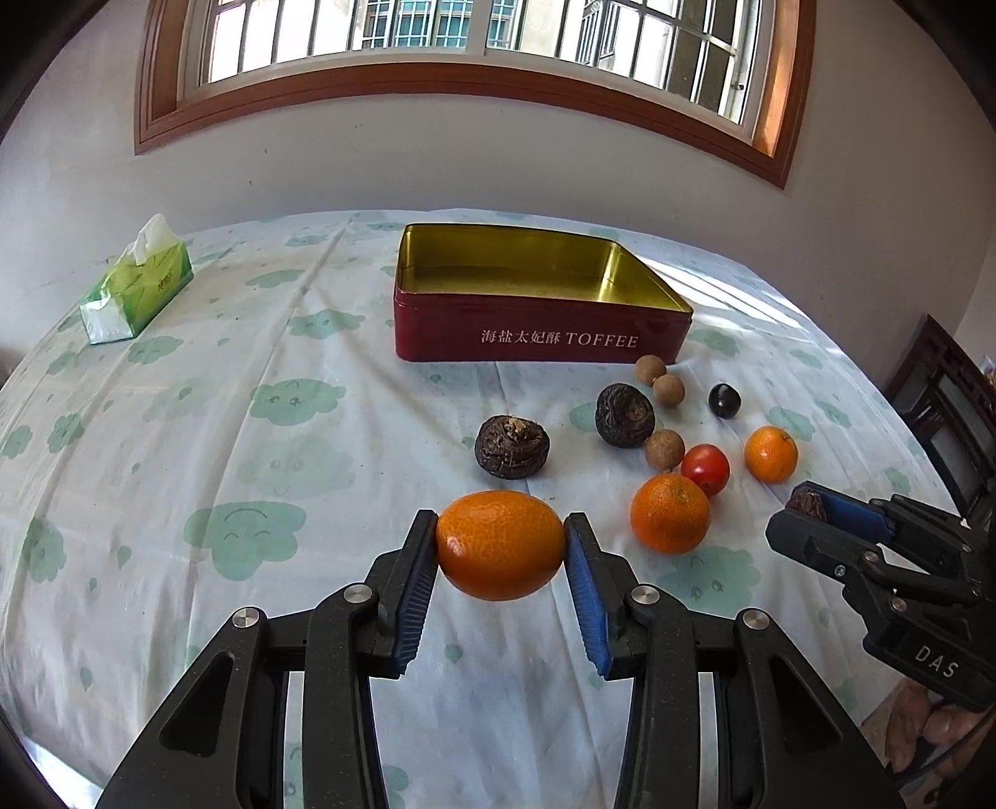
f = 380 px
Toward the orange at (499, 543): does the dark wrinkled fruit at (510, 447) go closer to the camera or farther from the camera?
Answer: closer
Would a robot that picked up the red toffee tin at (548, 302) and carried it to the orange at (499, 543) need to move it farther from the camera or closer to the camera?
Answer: closer
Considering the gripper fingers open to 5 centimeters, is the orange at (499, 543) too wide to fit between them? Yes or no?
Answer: no
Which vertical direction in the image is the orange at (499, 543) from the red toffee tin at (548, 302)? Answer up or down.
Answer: down
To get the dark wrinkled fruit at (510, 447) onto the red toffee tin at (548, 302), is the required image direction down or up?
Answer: up
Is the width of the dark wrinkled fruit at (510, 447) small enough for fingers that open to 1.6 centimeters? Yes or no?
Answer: no
